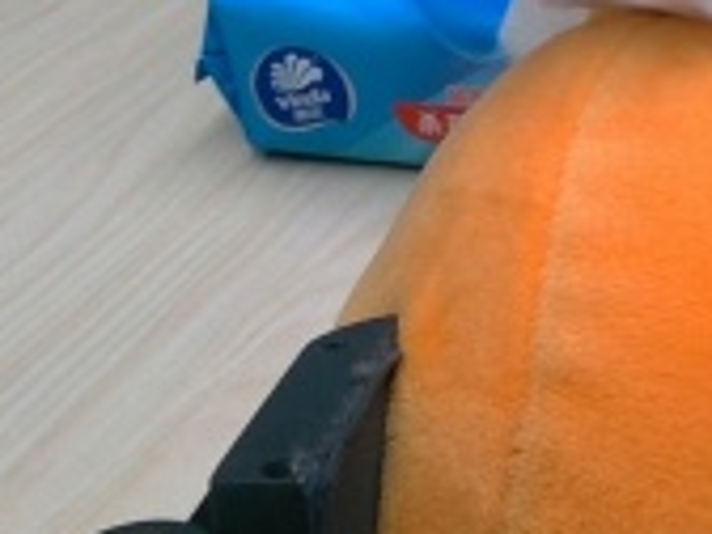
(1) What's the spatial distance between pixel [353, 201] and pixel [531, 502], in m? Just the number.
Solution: 0.233
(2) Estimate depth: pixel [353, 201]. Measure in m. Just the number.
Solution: 0.305
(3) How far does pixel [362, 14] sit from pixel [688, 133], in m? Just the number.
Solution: 0.189
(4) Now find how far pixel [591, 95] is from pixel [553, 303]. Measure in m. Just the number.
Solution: 0.025
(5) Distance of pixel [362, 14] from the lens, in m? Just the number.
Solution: 0.278
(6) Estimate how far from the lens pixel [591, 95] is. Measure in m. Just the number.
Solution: 0.095
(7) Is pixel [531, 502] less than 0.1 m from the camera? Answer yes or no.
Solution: yes
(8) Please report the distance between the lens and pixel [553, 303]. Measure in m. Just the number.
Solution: 0.084
